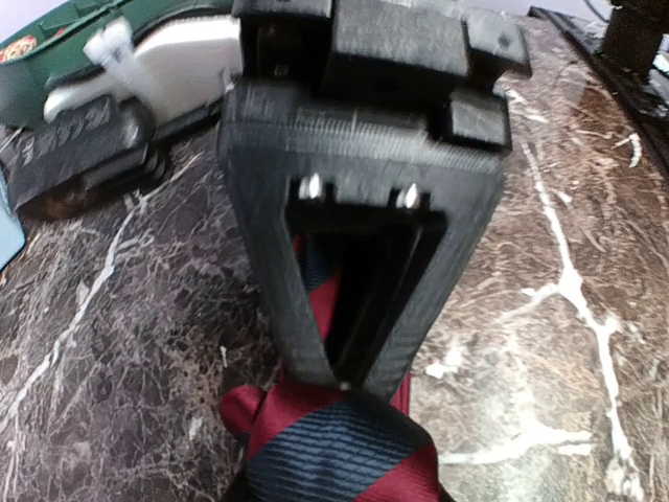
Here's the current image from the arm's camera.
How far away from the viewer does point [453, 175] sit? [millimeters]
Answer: 74 mm.
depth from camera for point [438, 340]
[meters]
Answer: 0.126 m.
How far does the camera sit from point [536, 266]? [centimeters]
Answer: 14.1 cm.
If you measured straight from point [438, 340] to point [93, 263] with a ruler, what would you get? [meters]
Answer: 0.165 m.
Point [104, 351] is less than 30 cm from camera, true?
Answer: Yes.
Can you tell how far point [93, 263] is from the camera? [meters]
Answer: 0.156 m.
